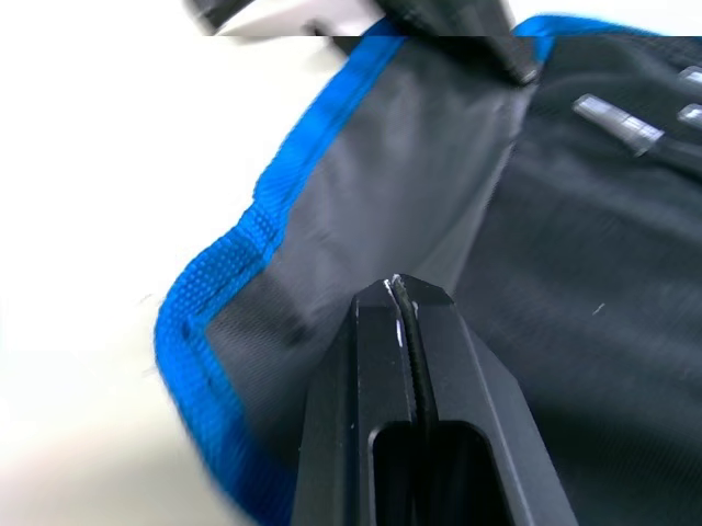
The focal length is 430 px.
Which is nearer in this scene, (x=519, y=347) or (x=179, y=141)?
(x=519, y=347)

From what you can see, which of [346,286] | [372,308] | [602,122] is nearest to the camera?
[372,308]

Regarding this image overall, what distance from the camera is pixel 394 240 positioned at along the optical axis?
107 mm

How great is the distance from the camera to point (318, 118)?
0.13 meters

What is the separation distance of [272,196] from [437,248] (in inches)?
1.72

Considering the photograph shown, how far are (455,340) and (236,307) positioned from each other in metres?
0.05

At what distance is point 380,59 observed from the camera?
14.3 centimetres

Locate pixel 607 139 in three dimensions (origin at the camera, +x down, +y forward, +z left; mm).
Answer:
(-37, 129, -78)

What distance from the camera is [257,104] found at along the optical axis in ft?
0.43

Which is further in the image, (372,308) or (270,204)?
(270,204)

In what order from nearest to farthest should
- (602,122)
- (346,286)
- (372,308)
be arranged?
(372,308)
(346,286)
(602,122)

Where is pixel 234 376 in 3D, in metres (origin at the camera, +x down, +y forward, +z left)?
(0.023, 0.085, 0.023)

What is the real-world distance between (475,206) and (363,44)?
73mm

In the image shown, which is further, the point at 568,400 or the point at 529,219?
the point at 529,219

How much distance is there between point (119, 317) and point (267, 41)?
0.10m

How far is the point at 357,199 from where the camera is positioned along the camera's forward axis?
4.45 inches

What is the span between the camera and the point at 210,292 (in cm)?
9.3

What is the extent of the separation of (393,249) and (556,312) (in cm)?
4.0

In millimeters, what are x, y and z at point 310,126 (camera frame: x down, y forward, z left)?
(-39, 125, 12)

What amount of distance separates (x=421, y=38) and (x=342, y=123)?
0.165 ft

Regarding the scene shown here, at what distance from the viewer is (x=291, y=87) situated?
0.440ft

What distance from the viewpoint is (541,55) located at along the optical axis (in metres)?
0.15

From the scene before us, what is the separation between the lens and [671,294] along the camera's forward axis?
10.0cm
